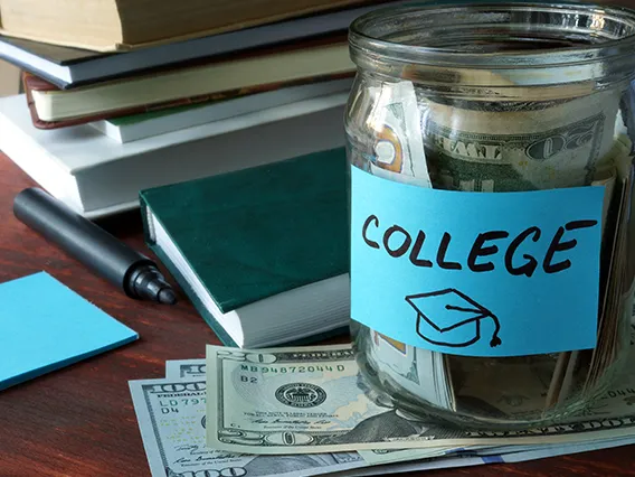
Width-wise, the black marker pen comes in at 1.5 cm.
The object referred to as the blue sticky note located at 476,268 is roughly 7.2 cm long.
